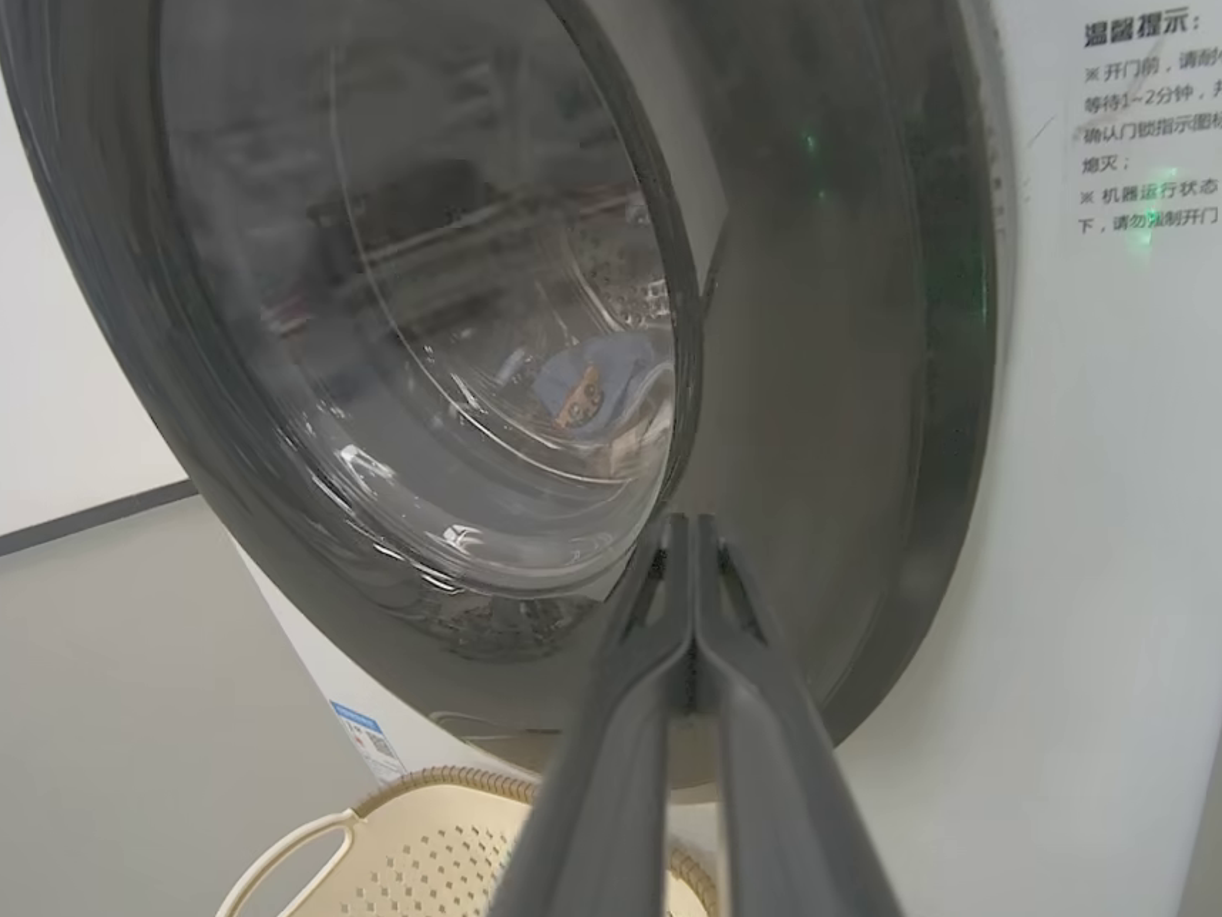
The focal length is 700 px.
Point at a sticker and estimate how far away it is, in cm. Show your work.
Position in the image: (1155, 106)
Edge pixels: (1151, 250), (1159, 8)
Size in the image = sqrt((1159 - 1151)^2 + (250 - 8)^2) = 242 px
True size ≈ 4.8 cm
Depth = focal length * true size / size in the image = 700 * 4.8 / 242 = 13.9 cm
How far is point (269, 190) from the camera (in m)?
0.355
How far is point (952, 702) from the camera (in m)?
0.236
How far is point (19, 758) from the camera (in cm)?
76.4
